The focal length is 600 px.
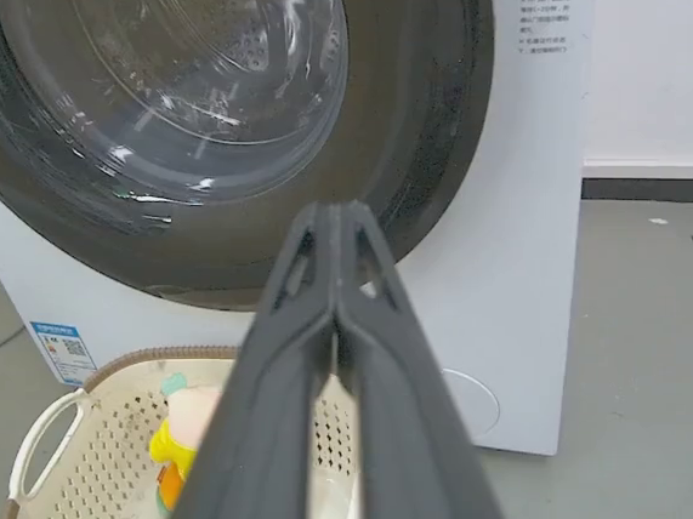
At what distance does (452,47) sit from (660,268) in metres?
0.644

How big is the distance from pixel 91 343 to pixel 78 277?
107mm

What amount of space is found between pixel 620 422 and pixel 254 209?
46.6cm

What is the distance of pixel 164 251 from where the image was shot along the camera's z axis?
0.543m

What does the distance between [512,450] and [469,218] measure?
0.316 m

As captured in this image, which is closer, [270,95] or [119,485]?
[270,95]

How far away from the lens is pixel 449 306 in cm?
53.1

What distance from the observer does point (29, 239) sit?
620mm

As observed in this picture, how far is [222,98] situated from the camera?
505 millimetres

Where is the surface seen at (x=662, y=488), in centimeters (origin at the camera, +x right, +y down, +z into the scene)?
(30.9, 22.3, 61.4)

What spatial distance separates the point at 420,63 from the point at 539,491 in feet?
1.518

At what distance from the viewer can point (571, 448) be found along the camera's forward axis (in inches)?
25.99

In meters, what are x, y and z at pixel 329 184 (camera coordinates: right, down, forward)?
(-0.013, -0.059, 0.469)

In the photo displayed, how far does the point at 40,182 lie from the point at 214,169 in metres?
0.160

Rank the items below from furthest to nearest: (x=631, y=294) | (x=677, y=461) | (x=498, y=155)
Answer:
(x=631, y=294) → (x=677, y=461) → (x=498, y=155)

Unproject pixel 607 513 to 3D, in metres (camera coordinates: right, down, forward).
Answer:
(0.249, 0.242, 0.602)

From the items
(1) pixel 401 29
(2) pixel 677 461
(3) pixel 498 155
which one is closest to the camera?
(1) pixel 401 29

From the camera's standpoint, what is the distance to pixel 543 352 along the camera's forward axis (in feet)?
1.767

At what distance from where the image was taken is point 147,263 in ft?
1.816

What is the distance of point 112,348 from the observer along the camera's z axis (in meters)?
0.703

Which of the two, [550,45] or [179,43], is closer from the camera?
[550,45]

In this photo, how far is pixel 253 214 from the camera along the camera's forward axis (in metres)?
0.510

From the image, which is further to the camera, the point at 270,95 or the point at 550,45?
the point at 270,95
